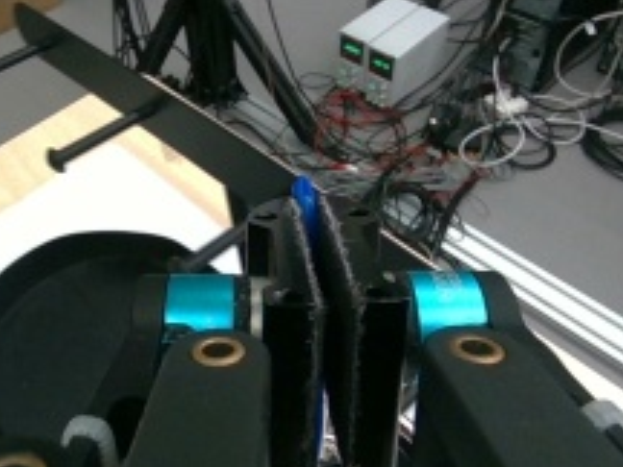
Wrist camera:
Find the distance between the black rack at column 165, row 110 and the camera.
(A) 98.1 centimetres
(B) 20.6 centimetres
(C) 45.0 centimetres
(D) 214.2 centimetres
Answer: B
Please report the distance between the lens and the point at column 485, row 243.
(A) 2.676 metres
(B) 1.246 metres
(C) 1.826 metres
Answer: B
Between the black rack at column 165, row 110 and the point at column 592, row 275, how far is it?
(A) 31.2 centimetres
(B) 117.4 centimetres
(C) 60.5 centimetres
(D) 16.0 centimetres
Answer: B
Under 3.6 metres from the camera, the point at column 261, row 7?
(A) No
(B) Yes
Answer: B
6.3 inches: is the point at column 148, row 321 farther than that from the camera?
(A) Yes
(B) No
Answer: B
